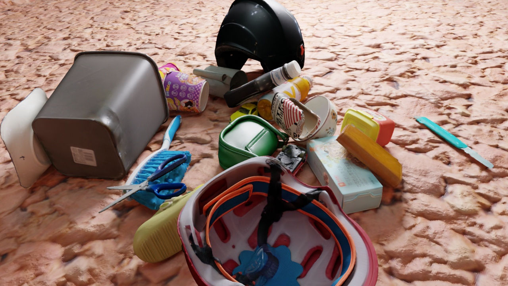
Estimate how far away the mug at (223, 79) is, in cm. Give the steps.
Edge pixels: (193, 72), (247, 81)
Actual span across the line of sight ≈ 14.8 cm
Span in pixels = √((247 − 193)² + (81 − 72)²) = 55 px
Focal length ≈ 360 px
Distance = focal length × actual span ÷ span in pixels = 360 × 14.8 ÷ 55 = 96.9 cm
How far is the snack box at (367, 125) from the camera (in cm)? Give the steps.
Edge pixels: (344, 116), (392, 134)
Actual span across the line of sight ≈ 11.0 cm
Span in pixels = √((392 − 344)² + (134 − 116)²) = 51 px
Distance = focal length × actual span ÷ span in pixels = 360 × 11.0 ÷ 51 = 77.6 cm
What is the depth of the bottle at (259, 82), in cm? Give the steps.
Edge pixels: (225, 102), (300, 66)
Actual span across the line of sight ≈ 19.7 cm
Span in pixels = √((300 − 225)² + (102 − 66)²) = 83 px
Distance = focal length × actual span ÷ span in pixels = 360 × 19.7 ÷ 83 = 85.4 cm
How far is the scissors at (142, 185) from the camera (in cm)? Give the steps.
Edge pixels: (99, 212), (187, 156)
Actual span across the line of sight ≈ 17.5 cm
Span in pixels = √((187 − 99)² + (212 − 156)²) = 104 px
Distance = focal length × actual span ÷ span in pixels = 360 × 17.5 ÷ 104 = 60.6 cm
